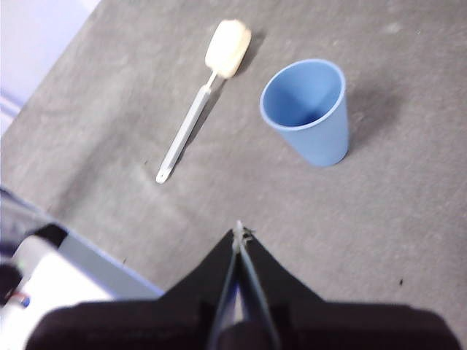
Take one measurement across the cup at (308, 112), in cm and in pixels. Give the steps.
Actual span ≈ 7.9 cm
Endpoints: (262, 116), (347, 110)
Apparent span = √((347 − 262)² + (116 − 110)²) = 85 px
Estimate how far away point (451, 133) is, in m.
0.34
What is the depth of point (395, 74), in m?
0.40
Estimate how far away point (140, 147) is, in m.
0.54
